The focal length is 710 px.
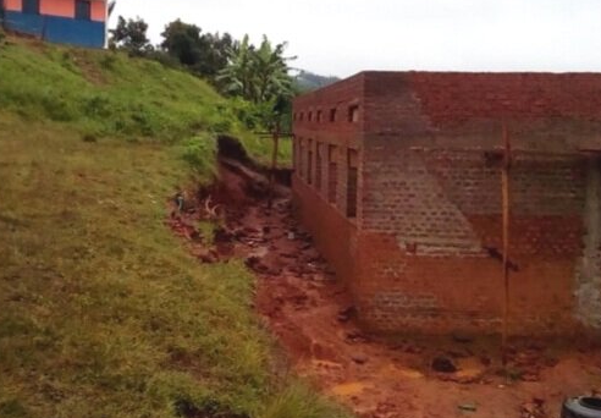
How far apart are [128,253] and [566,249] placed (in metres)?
6.17

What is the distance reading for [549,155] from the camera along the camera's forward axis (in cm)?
1009

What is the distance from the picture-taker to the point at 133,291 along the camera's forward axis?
7.33 metres

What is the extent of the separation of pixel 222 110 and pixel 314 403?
69.4ft

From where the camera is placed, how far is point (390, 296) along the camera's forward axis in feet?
34.9

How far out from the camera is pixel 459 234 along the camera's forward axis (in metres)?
10.4

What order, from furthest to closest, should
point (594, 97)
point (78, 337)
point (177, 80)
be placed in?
point (177, 80) > point (594, 97) > point (78, 337)

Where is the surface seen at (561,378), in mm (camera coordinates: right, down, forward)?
(3507, 2268, 9553)

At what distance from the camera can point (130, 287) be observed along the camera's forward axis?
7.40 m

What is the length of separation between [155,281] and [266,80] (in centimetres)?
2628

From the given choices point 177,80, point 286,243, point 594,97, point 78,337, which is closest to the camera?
point 78,337

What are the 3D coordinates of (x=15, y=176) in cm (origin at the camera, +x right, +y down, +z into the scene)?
(-435, -51, 1107)

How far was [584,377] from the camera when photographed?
31.4 ft

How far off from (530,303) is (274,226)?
30.1ft

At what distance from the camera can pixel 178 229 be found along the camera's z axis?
11.9m

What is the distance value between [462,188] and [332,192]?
172 inches

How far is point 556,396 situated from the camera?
30.0 feet

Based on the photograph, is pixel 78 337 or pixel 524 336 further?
pixel 524 336

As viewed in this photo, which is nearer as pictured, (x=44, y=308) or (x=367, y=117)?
(x=44, y=308)

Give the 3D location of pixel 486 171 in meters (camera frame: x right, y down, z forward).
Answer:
(2.72, -0.55, 10.28)

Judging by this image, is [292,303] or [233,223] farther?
[233,223]

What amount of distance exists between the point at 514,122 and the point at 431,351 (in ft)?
11.5

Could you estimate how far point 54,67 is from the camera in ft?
71.9
